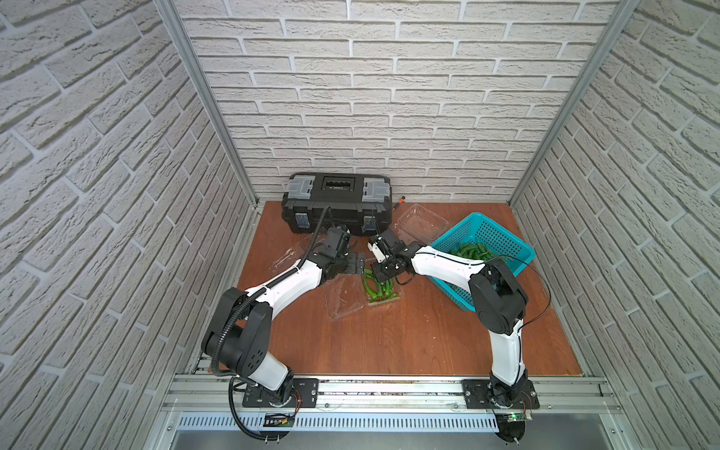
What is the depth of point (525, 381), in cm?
67.5
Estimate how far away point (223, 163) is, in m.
1.025
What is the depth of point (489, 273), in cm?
57.4
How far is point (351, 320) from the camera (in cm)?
89.4
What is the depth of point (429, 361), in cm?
81.7
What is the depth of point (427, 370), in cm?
79.9
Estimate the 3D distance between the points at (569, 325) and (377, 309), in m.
0.653
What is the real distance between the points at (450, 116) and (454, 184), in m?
0.333
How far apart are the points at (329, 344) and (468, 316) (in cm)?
46.0
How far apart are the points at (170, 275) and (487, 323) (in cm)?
81.7
